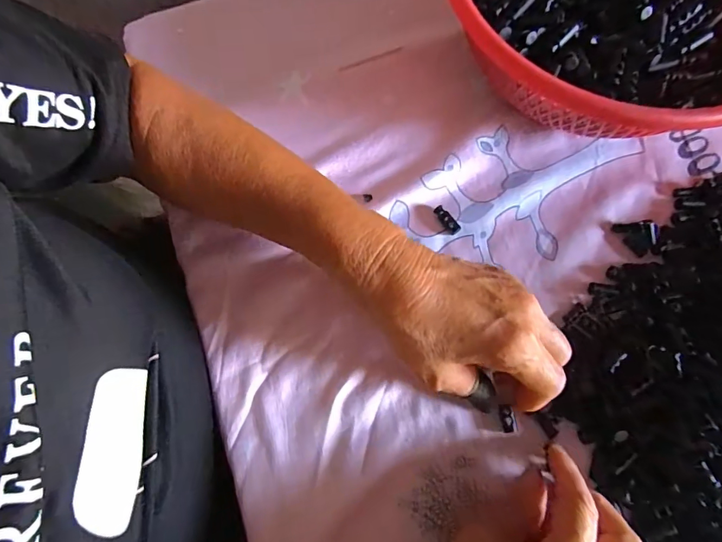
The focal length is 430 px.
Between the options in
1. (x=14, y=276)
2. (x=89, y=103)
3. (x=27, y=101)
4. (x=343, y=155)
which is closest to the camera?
(x=14, y=276)

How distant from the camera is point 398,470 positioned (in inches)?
11.19

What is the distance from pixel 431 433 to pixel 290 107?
11.02 inches

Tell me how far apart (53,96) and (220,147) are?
85 millimetres

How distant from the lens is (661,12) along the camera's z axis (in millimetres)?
290

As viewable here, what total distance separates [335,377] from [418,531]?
0.11 meters

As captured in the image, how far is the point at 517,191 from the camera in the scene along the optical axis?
338 millimetres

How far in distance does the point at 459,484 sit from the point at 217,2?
0.45 metres

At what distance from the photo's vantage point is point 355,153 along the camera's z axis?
352mm

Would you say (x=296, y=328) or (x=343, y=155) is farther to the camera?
(x=343, y=155)

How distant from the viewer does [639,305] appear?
301 mm

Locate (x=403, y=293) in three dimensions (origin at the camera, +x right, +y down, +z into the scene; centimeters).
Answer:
(2.2, 1.2, 23.0)

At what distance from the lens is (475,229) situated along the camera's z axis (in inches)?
13.05

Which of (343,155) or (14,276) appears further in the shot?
(343,155)

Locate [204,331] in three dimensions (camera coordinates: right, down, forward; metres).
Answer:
(-0.115, 0.044, 0.315)

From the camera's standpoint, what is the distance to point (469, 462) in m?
0.28

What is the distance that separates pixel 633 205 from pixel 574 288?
8.3 cm

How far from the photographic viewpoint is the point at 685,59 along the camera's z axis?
286 millimetres

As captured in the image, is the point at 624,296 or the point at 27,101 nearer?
the point at 27,101

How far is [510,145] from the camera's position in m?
0.35

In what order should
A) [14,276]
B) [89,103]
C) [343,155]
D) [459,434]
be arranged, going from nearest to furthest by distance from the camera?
[14,276]
[89,103]
[459,434]
[343,155]

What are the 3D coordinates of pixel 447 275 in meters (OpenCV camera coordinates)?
(0.048, 0.002, 0.240)

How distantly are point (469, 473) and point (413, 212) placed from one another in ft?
0.62
